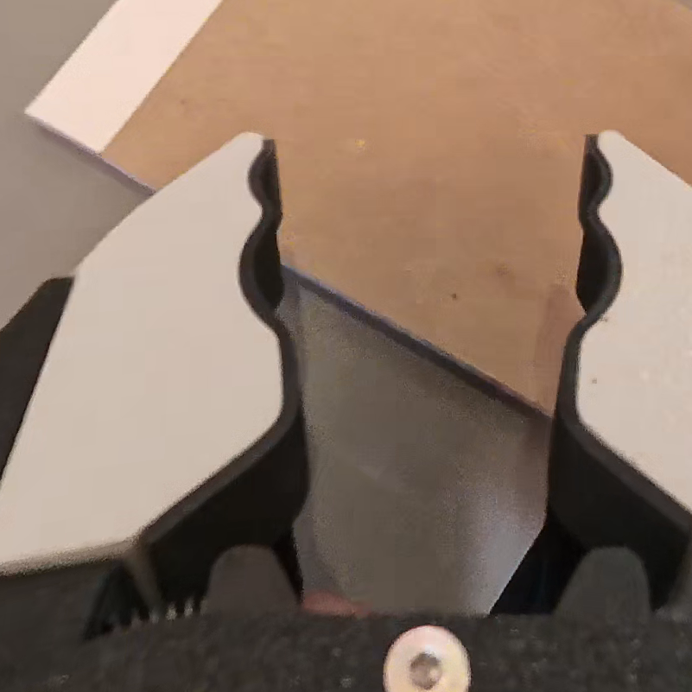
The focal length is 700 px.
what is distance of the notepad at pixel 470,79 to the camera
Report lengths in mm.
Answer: 182 millimetres
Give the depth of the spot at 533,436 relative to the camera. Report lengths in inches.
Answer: 7.0 inches
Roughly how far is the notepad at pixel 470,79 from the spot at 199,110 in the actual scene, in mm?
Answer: 74 millimetres
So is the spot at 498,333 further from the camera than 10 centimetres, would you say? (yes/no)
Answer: Yes
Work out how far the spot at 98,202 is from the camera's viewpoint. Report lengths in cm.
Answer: 17.6 centimetres
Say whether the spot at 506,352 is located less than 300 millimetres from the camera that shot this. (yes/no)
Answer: Yes
